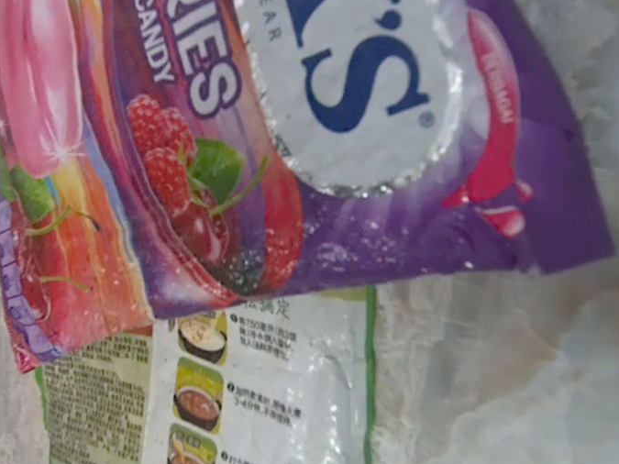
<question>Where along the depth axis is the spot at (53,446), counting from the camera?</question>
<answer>20.0 centimetres</answer>
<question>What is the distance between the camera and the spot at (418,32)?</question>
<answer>10.8 centimetres</answer>
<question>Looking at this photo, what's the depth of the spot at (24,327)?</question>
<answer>16.4 centimetres</answer>
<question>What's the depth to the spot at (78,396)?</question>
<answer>19.4 centimetres</answer>
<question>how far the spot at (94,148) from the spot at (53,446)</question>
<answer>11.4 centimetres</answer>
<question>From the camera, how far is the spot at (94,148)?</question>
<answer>13.3 centimetres</answer>
